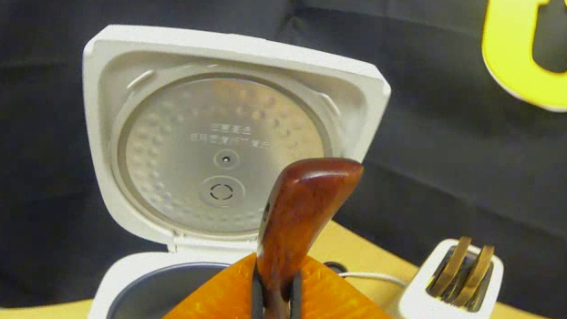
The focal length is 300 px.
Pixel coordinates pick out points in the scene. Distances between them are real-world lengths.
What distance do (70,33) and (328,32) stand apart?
2.315ft

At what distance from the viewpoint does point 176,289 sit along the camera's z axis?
268mm

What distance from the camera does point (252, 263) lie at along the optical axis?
0.444 feet

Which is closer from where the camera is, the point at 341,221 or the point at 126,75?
the point at 126,75

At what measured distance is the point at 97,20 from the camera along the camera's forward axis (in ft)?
1.890

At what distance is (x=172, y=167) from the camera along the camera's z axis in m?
0.237

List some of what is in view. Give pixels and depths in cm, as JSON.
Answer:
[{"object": "white chopstick holder", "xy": [453, 298], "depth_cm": 27.1}]

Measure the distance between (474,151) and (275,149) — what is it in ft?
1.719

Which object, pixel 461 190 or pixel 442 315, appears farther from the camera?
pixel 461 190

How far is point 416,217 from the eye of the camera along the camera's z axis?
0.657m

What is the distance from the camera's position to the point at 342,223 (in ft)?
2.572

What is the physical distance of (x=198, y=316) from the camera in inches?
3.46

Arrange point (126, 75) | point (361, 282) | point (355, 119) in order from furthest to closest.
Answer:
1. point (361, 282)
2. point (355, 119)
3. point (126, 75)

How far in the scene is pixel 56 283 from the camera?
0.674m

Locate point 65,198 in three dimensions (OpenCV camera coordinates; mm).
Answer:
(-658, 154, 703)

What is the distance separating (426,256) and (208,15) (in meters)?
0.949

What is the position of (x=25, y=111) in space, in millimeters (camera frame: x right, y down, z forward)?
(-702, -124, 555)

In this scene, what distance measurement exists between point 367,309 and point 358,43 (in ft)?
2.355
